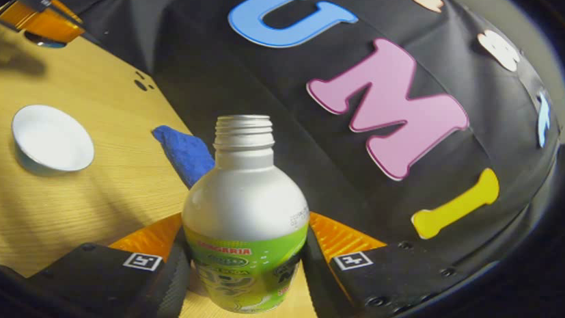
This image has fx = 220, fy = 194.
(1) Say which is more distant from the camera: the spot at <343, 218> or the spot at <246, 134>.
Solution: the spot at <343, 218>
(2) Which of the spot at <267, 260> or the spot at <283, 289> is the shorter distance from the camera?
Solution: the spot at <267, 260>
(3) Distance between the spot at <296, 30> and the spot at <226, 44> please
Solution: 19.6 cm
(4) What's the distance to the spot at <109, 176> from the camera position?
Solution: 19.4 cm
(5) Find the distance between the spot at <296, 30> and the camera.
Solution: 47.1 cm
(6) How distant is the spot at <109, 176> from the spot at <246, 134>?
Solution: 20.8 cm
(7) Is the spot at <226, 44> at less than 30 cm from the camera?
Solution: no
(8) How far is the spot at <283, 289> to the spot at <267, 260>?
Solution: 5.6 cm
